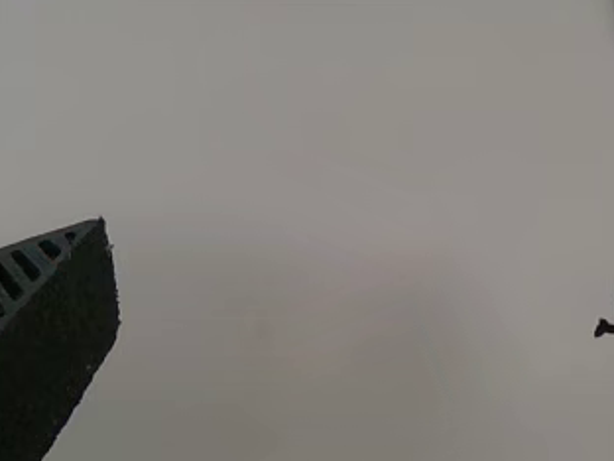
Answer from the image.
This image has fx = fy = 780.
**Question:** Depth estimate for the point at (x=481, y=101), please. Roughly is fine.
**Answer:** 37 centimetres

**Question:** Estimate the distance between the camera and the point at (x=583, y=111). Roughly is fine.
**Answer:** 36 centimetres

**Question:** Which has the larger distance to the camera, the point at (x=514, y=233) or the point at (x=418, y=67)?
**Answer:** the point at (x=418, y=67)

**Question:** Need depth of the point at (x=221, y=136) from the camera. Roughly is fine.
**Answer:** 38 centimetres

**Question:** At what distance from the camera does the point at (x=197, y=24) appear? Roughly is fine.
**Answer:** 43 centimetres

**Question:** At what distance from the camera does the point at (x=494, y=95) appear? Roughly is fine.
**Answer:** 38 centimetres

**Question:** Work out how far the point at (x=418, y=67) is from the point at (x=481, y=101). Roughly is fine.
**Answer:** 4 centimetres

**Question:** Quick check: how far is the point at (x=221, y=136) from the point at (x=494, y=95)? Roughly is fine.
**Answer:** 13 centimetres

